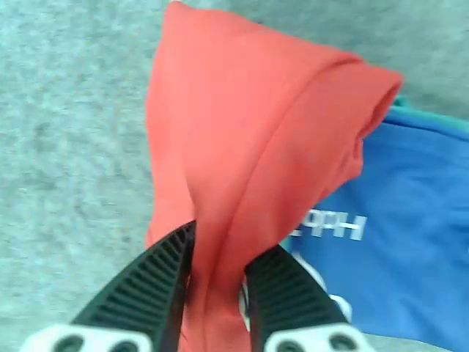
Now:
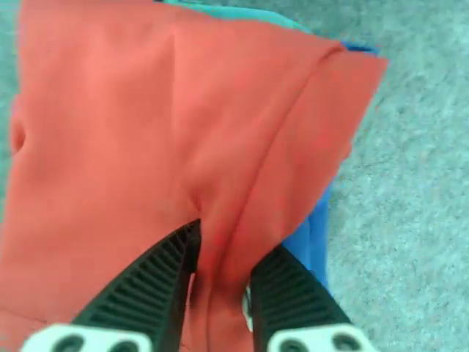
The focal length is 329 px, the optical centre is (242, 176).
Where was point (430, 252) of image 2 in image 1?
out of view
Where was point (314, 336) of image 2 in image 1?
on the gripper
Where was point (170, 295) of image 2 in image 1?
on the gripper
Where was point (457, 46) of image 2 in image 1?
out of view
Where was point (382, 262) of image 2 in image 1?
out of view
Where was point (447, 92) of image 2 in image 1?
out of view
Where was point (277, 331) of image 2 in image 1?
on the gripper
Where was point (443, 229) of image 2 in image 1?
out of view
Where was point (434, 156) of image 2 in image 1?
out of view
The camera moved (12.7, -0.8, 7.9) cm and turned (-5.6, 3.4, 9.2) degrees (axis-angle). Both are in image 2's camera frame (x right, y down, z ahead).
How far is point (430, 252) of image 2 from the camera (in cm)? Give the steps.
Match in image 1: out of view, so can't triangulate
Depth by eye ≈ 24.1 cm
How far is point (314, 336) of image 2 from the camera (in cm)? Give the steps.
Match in image 1: it moves with the camera, so can't triangulate
Depth by eye ≈ 7.5 cm
